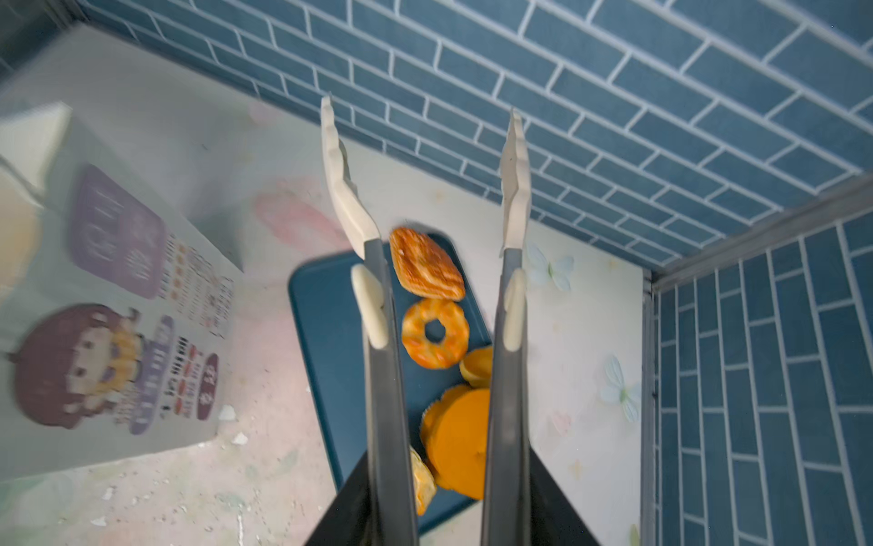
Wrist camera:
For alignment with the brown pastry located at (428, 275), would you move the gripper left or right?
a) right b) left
b
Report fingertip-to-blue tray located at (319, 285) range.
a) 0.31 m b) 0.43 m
b
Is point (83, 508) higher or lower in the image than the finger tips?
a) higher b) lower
b
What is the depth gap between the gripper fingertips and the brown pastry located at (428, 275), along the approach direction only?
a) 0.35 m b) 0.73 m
a
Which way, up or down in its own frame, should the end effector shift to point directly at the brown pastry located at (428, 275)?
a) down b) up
a
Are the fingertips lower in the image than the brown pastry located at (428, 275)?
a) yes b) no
a
